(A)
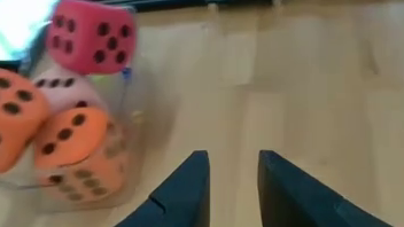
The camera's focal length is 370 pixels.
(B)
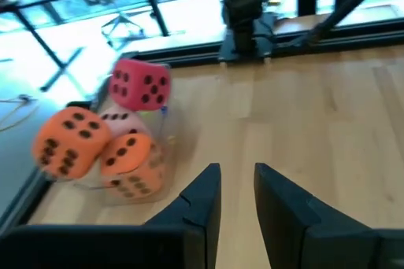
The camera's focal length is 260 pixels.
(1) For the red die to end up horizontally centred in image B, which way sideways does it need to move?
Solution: right
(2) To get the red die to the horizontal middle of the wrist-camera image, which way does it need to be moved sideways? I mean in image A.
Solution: right
